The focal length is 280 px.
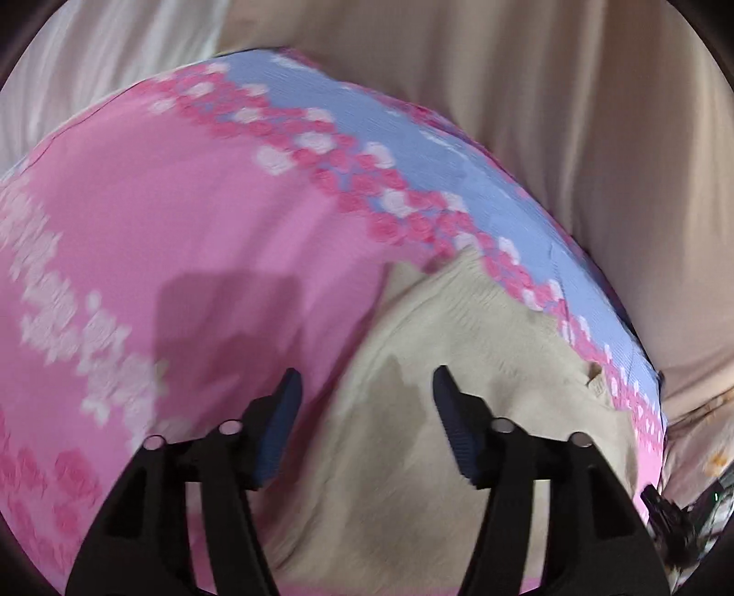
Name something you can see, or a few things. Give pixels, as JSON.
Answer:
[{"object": "small beige fleece garment", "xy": [482, 330]}, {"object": "beige sheet", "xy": [550, 92]}]

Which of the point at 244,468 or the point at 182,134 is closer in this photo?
the point at 244,468

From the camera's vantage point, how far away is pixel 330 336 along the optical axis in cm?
16.9

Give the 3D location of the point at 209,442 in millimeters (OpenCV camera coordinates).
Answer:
(-46, 41, 67)

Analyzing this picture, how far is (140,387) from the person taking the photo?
11.1cm

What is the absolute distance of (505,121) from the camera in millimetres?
364

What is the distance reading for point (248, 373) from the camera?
5.52 inches

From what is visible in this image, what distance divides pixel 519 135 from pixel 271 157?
408mm

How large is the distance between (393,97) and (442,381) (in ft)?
1.632

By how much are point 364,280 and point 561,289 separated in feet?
1.018

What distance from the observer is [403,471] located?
0.440ft

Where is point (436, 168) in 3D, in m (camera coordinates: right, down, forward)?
(0.086, -0.164, 0.309)

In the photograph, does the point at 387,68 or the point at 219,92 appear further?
the point at 387,68

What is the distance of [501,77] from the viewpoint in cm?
29.8

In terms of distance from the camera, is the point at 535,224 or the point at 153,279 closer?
the point at 153,279

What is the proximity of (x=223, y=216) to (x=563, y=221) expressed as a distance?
574mm

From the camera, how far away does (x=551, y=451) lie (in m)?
0.066

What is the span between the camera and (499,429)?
0.074 metres
